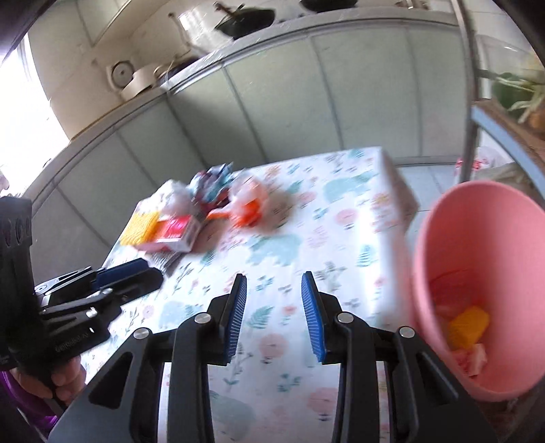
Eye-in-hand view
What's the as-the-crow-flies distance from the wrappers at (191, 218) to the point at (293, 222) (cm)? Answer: The distance is about 12.9 cm.
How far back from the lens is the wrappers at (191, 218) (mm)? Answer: Estimated at 254 mm.
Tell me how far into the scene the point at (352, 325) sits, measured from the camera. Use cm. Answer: Around 7.1 cm.
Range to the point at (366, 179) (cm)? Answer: Around 22.5 cm.
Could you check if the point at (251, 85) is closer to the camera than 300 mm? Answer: Nope
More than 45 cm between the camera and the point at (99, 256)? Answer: Yep
